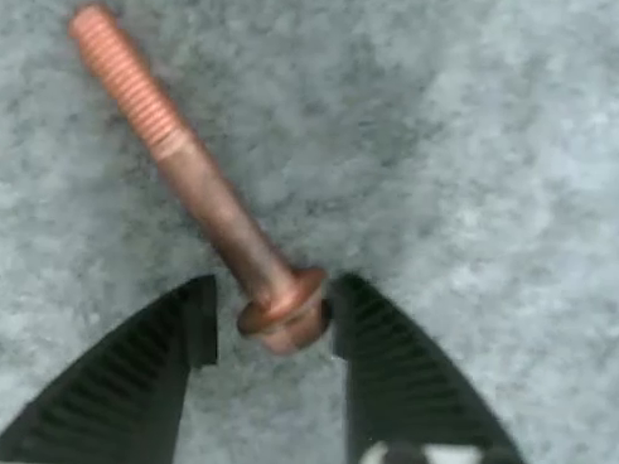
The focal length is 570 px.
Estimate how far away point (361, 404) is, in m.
0.092
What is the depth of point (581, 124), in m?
0.115
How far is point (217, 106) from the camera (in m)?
0.114
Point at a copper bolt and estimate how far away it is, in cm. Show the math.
Location: (183, 167)
Edges: (125, 33), (307, 344)
Span in the image = √((307 - 125)² + (344 - 33)²) = 360 px
Physical span ≈ 6.9 cm
Depth = focal length × physical span / span in the image = 570 × 6.9 / 360 = 10.9 cm
